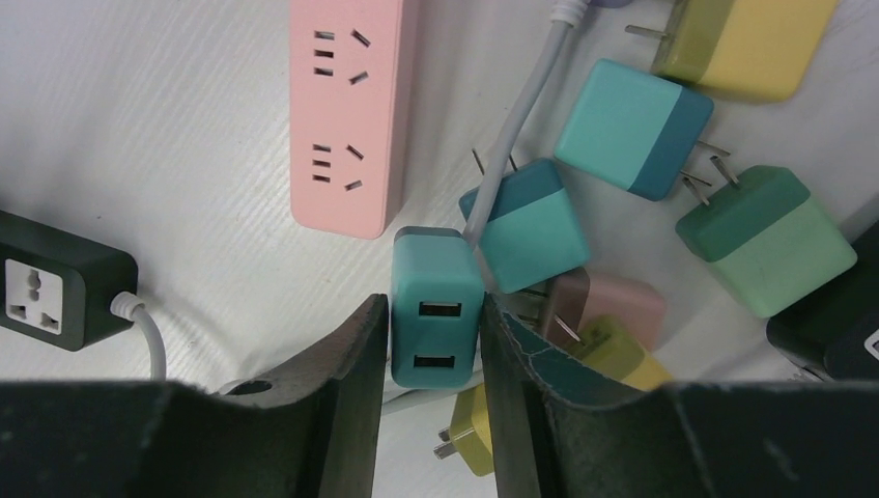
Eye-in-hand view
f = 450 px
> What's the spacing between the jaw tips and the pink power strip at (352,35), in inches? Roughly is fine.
4
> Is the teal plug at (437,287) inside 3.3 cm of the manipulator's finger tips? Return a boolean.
true
